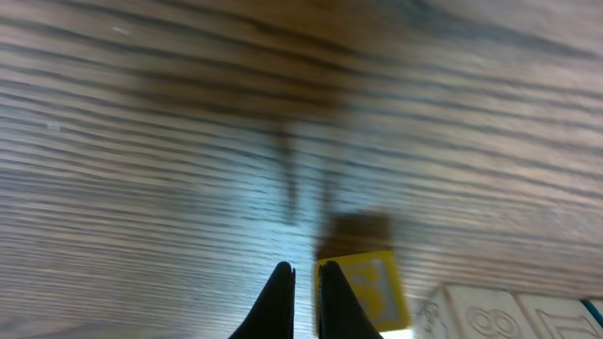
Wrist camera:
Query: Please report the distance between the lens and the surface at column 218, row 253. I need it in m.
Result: 0.115
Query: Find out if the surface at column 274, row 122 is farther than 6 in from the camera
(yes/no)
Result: No.
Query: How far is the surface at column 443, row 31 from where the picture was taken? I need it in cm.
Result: 7.0
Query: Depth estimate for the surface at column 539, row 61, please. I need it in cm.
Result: 7.3
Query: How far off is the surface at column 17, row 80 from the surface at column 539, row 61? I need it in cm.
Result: 13.1
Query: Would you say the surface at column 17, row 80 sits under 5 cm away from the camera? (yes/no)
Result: No.
